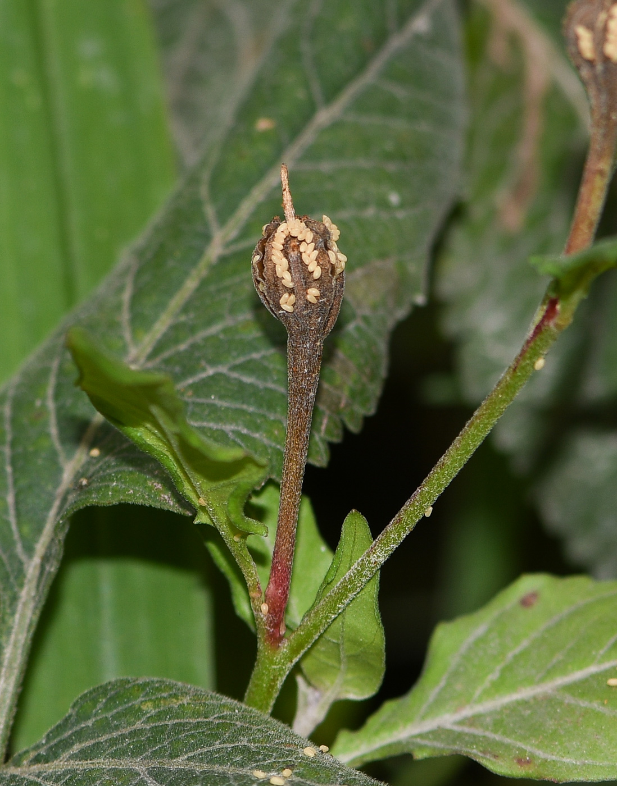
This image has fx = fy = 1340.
<question>Please determine whether pixel <57, 360> is closer to the camera than the long brown stem located at <291, 473>. Return a boolean.</question>
<answer>False</answer>
<question>How far does the young green leaf located at <344, 639> lie from the point of view of this shot (centimeters)? Reply in plain English.</question>
<answer>9.8cm, roughly.</answer>
<question>distance from camera to pixel <374, 358> (centimeters)? Reply in plain English.</question>
<answer>12.1cm or so.</answer>
<question>What depth does the camera see pixel <211, 424> at (centimeters)? Reply in plain English.</question>
<answer>It's 10.8cm away.</answer>
<question>Estimate how far the young green leaf located at <344, 639> lies from the long brown stem located at <291, 473> in the physical scene. Give it in centimeters. Reply in plain English.</question>
<answer>Roughly 1.5cm in a straight line.</answer>
<question>what is distance of pixel <189, 245> to the camera
Give it in centimeters. Reply in plain English.</question>
<answer>That's 12.8cm.</answer>
